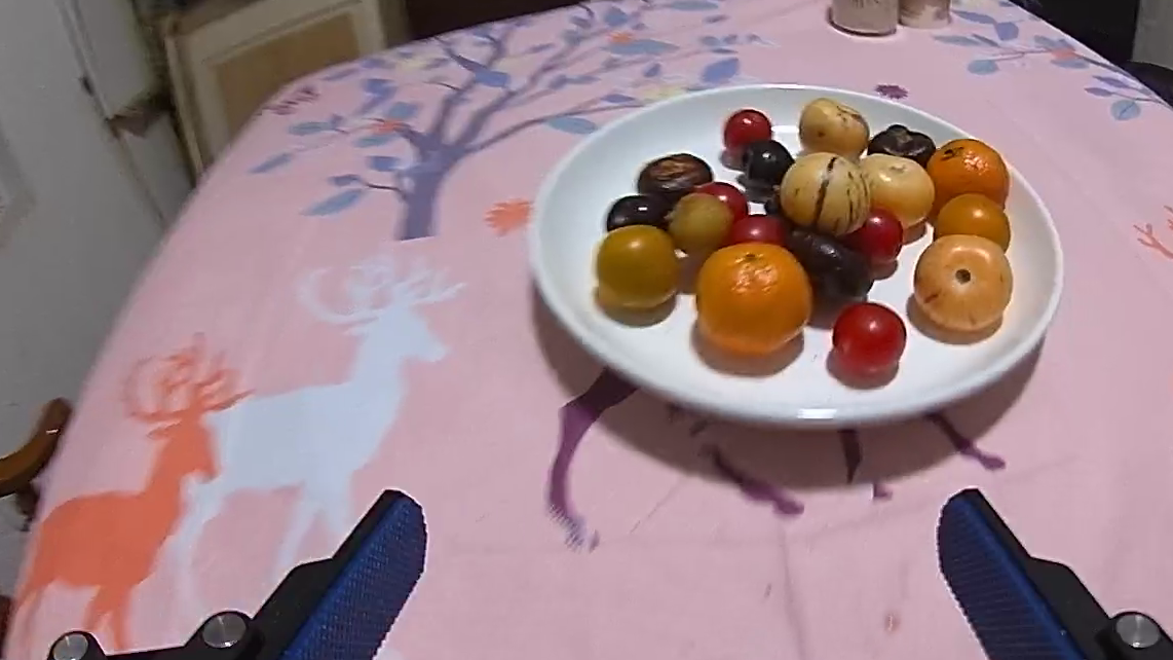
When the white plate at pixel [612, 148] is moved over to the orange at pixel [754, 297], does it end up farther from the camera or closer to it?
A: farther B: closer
B: closer
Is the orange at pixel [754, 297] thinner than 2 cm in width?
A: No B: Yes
A: No
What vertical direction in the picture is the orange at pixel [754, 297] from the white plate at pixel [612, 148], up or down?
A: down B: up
A: down
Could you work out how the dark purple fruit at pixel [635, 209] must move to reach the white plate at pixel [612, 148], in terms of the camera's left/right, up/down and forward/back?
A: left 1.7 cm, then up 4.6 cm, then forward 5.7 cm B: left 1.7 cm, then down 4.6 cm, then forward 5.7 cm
A: left 1.7 cm, then up 4.6 cm, then forward 5.7 cm
